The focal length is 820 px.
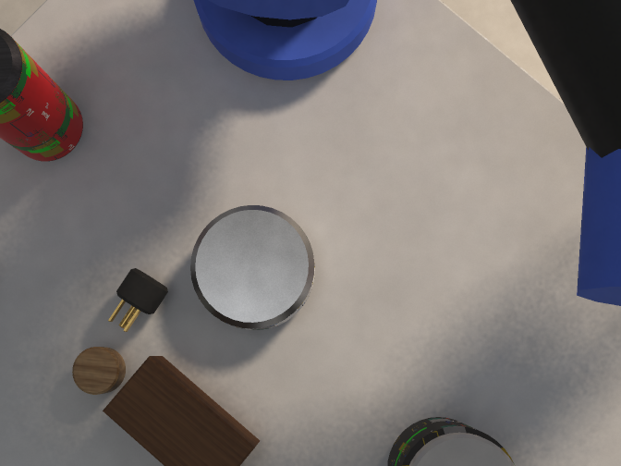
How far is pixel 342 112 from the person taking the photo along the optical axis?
61.0 centimetres

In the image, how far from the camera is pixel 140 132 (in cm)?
60.9

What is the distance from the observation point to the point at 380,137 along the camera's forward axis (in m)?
0.606

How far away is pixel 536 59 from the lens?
1.589 m

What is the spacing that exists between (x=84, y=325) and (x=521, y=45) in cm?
123.4

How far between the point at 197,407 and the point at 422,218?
208mm

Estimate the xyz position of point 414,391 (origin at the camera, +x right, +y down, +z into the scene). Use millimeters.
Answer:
(73, 111, 578)

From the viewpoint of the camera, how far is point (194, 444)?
20.77 inches

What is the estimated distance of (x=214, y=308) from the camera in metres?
0.554

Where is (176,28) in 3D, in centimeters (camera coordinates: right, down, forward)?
(-10.1, -15.5, 62.1)

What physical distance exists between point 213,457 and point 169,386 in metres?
0.053

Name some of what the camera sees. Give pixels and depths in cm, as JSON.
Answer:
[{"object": "cylinder", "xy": [99, 370], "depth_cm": 56.2}, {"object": "can", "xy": [6, 91], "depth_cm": 47.8}, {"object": "plug", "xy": [139, 297], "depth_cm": 55.4}]

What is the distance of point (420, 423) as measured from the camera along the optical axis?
551mm

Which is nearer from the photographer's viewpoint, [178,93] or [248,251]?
[248,251]

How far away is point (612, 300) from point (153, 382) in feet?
0.969

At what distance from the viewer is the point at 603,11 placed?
30.5 cm

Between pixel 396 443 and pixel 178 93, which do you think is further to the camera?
pixel 178 93
